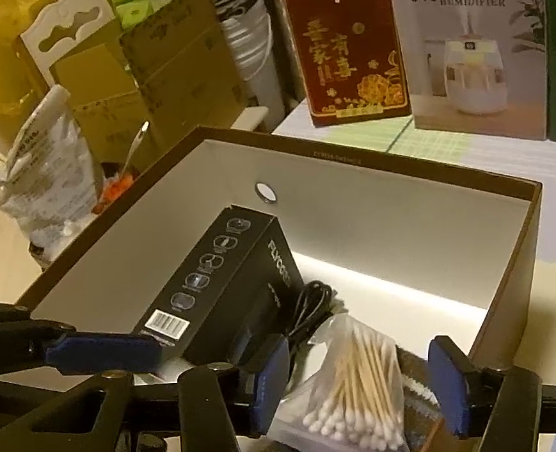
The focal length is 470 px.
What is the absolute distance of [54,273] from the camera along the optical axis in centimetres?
28.2

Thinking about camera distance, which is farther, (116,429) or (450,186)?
(450,186)

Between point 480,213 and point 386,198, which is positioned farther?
point 386,198

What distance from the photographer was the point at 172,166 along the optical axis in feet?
1.111

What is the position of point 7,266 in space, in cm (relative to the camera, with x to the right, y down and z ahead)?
(-71.2, 10.1, 110.5)

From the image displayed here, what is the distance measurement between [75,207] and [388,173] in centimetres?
91.3

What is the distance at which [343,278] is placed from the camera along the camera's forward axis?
35.2cm

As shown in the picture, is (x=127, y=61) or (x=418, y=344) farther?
(x=127, y=61)

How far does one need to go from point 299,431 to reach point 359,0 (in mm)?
369

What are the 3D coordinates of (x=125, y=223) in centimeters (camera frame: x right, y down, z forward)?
(-10.5, -0.2, 31.7)

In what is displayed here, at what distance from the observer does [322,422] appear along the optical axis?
21.8 centimetres

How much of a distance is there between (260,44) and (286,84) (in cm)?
32.5

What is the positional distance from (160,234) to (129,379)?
10.22 inches

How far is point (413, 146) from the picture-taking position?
445 mm

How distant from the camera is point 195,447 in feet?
0.222

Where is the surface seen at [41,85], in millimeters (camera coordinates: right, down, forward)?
(-667, -380, 1173)

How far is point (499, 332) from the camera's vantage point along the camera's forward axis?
186 mm

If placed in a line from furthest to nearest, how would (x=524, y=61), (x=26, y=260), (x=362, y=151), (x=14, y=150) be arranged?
(x=26, y=260) → (x=14, y=150) → (x=524, y=61) → (x=362, y=151)

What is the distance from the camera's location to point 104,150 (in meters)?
1.119

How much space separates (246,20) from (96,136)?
1.807ft

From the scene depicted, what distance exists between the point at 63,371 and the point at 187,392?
0.127 meters

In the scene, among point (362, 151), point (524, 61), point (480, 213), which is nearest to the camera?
point (480, 213)

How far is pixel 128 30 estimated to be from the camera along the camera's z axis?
3.123 ft
